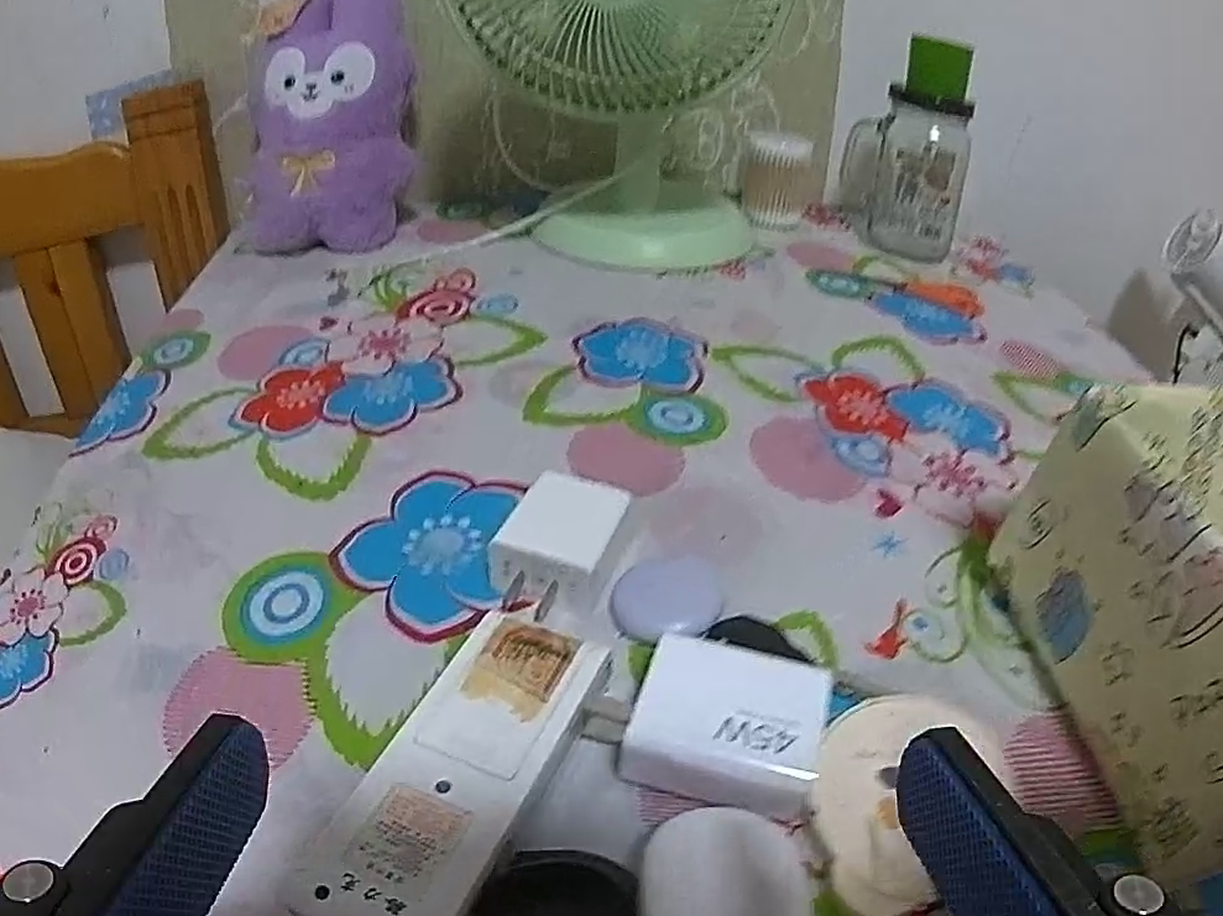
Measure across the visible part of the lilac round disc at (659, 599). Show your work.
Actual span ≈ 4.1 cm
Edge pixels: (611, 608), (720, 589)
Apparent span = √((720 - 611)² + (608 - 589)²) = 111 px
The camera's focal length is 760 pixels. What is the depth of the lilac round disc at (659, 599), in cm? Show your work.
Depth = focal length · actual span / apparent span = 760 · 4.1 / 111 = 28.1 cm
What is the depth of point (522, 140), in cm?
60.5
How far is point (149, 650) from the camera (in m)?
0.25
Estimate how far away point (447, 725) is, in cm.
21.1
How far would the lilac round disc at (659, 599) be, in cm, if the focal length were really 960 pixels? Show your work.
Depth = focal length · actual span / apparent span = 960 · 4.1 / 111 = 35.5 cm
